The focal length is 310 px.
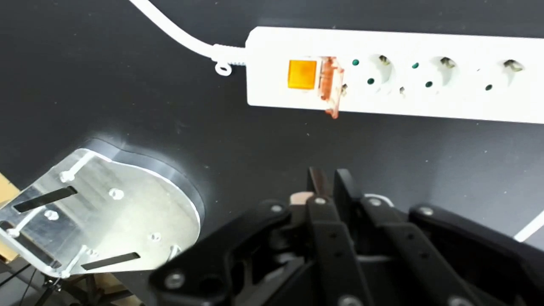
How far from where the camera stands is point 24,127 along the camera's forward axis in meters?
0.317

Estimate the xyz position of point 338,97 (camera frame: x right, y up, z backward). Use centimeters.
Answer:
(4.2, 3.7, -20.2)

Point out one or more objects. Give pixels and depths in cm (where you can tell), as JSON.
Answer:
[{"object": "orange switch button", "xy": [302, 75], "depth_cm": 22.3}, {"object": "rounded metal plate", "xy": [127, 212], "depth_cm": 34.5}, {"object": "white extension cord", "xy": [459, 102]}]

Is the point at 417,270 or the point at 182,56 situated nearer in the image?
the point at 417,270

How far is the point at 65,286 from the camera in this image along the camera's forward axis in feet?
5.381

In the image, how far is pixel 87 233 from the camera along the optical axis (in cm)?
37.7

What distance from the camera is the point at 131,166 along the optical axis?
0.306m

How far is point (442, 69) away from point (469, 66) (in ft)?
0.053

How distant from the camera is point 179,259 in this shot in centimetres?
9.2

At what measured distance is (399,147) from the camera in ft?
0.944

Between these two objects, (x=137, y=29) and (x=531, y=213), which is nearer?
(x=137, y=29)

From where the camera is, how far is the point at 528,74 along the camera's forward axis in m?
0.210

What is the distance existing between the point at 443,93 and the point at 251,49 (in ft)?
0.457

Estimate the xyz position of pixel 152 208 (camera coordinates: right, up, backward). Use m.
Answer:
(-0.131, -0.058, -0.338)

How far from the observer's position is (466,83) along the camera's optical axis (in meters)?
0.213

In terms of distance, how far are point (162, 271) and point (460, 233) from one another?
0.097 m

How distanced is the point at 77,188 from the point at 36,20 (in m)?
0.165

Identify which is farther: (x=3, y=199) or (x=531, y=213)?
(x=3, y=199)
